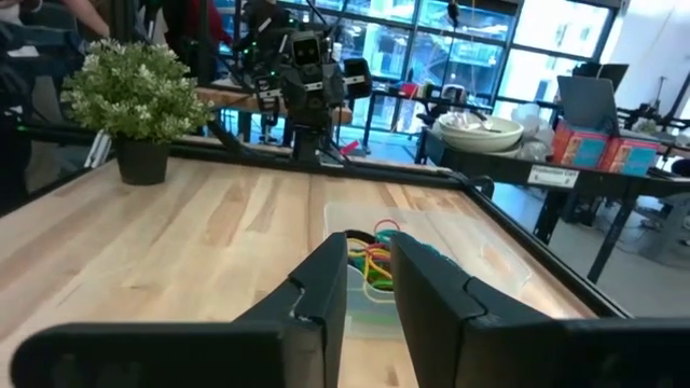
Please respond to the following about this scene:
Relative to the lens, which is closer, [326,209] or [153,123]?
[153,123]

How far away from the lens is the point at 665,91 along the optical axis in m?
3.60

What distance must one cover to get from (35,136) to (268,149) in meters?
0.46

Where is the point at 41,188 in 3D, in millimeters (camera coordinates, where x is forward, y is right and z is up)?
(509, -441, 8)

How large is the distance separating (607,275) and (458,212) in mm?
2264

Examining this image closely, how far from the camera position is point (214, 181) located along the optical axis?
0.64 metres

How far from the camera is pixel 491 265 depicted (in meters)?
0.50

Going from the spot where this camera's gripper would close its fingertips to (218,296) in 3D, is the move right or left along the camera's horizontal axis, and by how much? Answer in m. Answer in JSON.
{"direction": "left", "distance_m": 0.134}

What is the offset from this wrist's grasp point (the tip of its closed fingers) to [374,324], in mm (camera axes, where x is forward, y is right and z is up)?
(238, 22, -112)

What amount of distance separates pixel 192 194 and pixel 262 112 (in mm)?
176

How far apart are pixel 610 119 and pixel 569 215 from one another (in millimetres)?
2159

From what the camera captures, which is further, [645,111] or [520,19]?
[520,19]

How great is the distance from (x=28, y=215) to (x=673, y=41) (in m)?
5.24

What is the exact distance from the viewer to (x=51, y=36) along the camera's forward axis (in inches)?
27.50

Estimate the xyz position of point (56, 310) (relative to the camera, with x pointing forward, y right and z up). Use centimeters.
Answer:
(30.1, -24.8, -10.2)

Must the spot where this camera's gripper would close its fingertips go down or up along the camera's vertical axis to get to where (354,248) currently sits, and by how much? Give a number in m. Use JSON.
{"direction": "down", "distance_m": 0.041}

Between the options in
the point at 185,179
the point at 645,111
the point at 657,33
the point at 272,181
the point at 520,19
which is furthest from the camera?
the point at 520,19

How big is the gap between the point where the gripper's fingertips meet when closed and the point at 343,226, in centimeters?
43.4

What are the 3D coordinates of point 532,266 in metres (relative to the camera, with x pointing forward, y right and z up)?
(0.513, 0.280, -0.108)

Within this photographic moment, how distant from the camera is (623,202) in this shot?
1372 mm

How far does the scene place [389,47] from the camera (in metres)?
4.42

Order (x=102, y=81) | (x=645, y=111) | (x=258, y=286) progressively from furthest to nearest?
(x=645, y=111) → (x=102, y=81) → (x=258, y=286)

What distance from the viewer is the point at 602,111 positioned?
4.170 ft

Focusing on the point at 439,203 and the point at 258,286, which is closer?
the point at 258,286

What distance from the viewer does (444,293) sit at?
7.0 centimetres

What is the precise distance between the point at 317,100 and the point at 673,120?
4.41m

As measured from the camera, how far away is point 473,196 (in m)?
0.75
